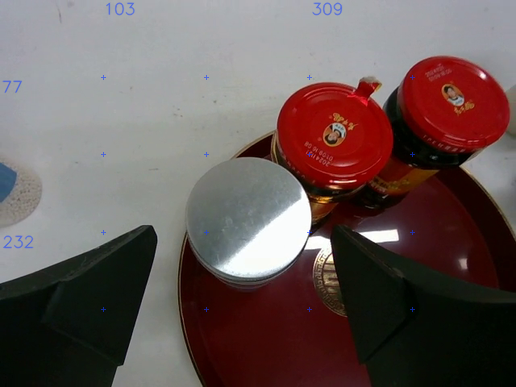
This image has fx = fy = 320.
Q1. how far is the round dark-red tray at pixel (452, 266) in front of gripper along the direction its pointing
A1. Around 2.1 inches to go.

